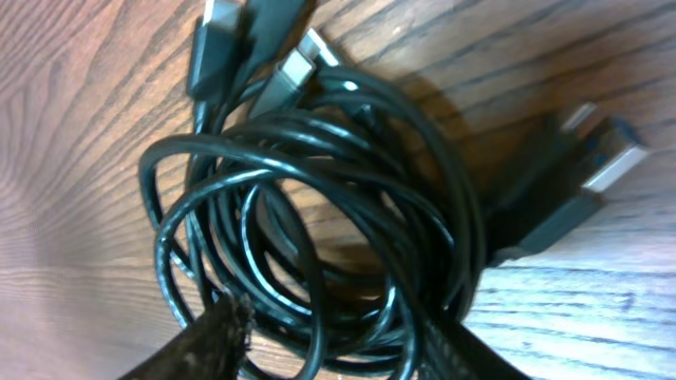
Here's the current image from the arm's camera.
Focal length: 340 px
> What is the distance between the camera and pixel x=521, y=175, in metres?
It's roughly 0.084 m from the lens.
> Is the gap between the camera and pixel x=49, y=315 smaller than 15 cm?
no
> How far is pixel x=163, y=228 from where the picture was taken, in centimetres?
Maybe 10.2 cm.
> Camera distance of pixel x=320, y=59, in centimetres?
The depth is 10.4 cm.
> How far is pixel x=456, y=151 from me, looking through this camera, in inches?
Roughly 3.5 in.
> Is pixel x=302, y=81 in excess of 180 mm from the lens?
no
